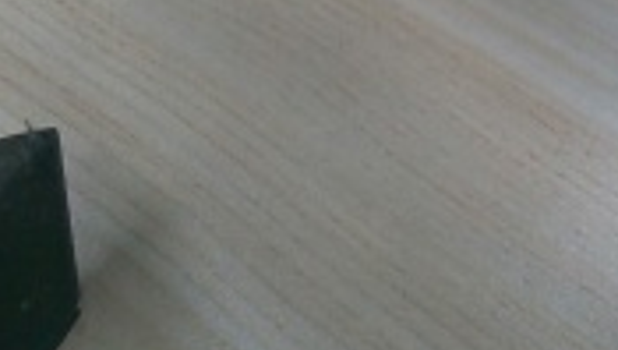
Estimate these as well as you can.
Prompt: What's the range from the camera to the surface at x=143, y=298? Answer in centimetres. Leave out the unit.
Response: 10.0

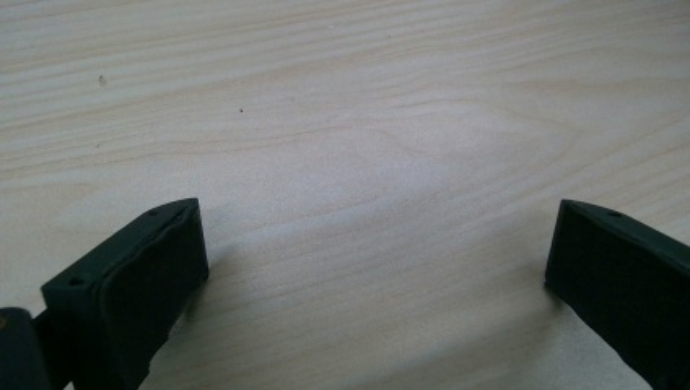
Prompt: What's the range from the camera to the surface at x=220, y=156? Answer in centimetres. Leave out the unit.
Response: 11.3

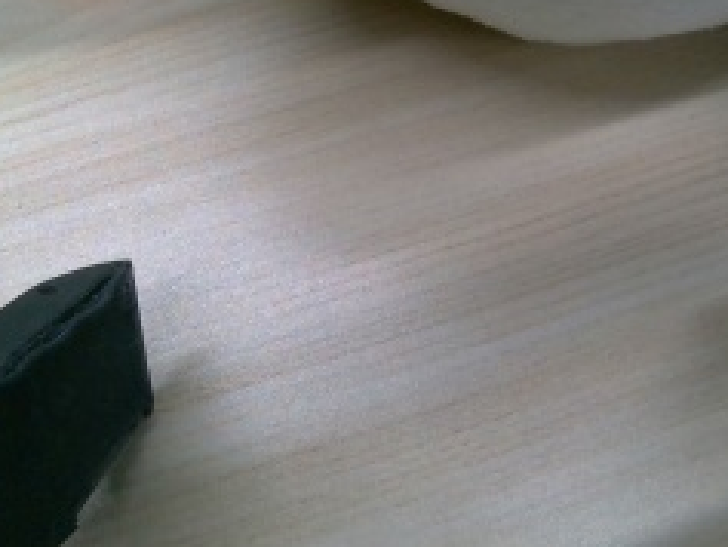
Prompt: What's the range from the camera to the surface at x=551, y=225? Answer in centimetres. Leave out the unit.
Response: 10.7

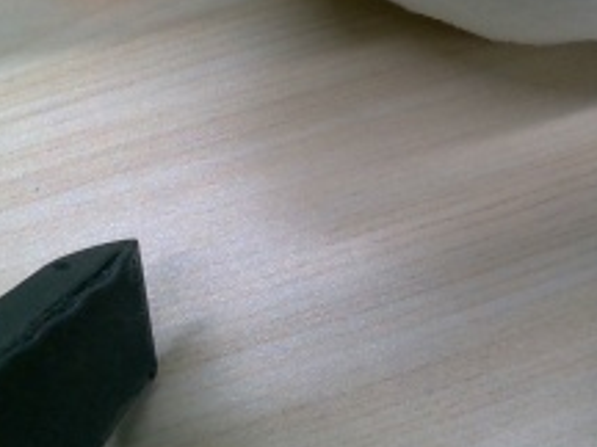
Prompt: What's the range from the camera to the surface at x=562, y=379? Answer in centimetres. Leave out the unit.
Response: 9.0

